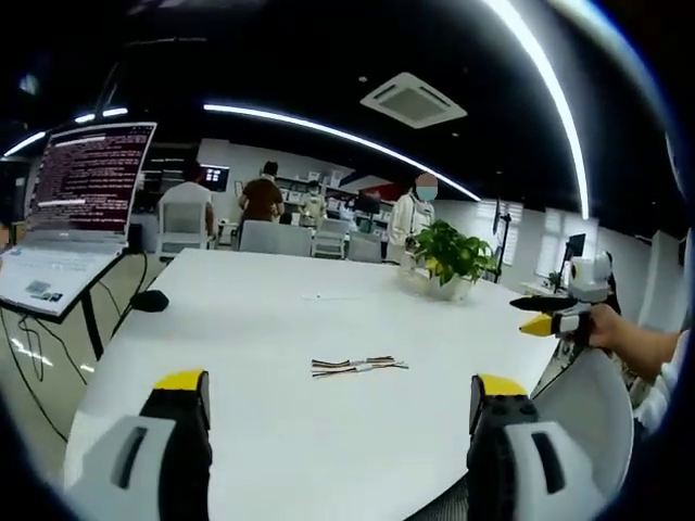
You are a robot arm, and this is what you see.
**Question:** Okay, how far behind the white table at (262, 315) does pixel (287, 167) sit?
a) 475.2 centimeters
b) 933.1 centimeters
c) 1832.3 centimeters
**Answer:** a) 475.2 centimeters

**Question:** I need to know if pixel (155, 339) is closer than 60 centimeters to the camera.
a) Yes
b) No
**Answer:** a) Yes

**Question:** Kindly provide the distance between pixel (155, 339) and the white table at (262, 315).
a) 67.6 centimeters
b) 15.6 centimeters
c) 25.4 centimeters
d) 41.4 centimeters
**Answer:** c) 25.4 centimeters

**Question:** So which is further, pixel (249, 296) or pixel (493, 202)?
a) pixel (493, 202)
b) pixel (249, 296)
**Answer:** a) pixel (493, 202)

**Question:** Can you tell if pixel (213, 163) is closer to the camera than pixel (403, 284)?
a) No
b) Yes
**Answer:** a) No

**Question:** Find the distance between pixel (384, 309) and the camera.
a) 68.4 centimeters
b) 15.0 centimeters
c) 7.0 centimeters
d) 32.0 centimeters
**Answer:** a) 68.4 centimeters

